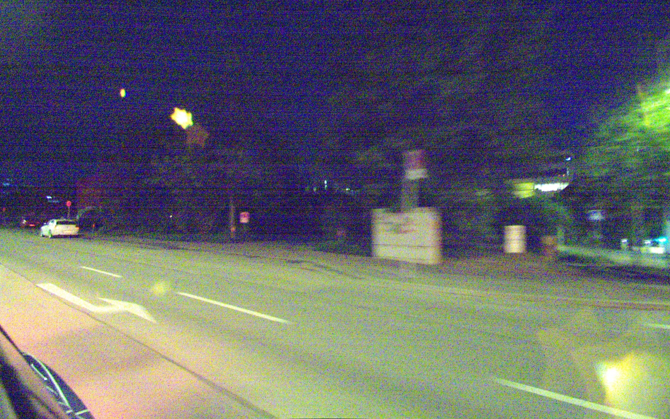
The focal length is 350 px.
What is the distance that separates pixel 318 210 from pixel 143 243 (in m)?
12.2

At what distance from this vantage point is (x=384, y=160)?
10350 mm

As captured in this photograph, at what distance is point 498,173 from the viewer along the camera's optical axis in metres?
11.7

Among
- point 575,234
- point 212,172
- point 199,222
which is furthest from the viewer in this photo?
point 575,234

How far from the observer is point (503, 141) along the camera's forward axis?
31.0 feet

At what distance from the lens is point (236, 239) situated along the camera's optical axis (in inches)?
749

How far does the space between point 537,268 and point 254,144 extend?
13746 millimetres

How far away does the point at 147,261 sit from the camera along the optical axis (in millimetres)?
12354

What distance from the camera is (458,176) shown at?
1102 cm

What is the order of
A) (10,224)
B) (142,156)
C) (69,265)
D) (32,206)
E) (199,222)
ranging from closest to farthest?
(69,265)
(199,222)
(142,156)
(10,224)
(32,206)

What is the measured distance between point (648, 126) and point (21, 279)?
834 inches

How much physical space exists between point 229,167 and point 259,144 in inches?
101

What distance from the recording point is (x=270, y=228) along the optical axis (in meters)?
27.9

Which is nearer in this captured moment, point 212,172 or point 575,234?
point 212,172

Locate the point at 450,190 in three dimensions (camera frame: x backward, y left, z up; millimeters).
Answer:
(-10332, -3579, 500)

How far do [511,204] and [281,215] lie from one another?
18436 mm

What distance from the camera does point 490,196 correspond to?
36.1ft

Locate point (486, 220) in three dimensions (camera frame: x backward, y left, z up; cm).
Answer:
(-1140, -514, -40)

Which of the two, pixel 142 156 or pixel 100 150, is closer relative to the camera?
pixel 142 156

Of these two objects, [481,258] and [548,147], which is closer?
[548,147]

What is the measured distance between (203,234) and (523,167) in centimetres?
1764

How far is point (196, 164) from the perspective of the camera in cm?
1912

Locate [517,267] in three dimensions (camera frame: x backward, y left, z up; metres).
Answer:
(-10.50, -5.65, -1.74)
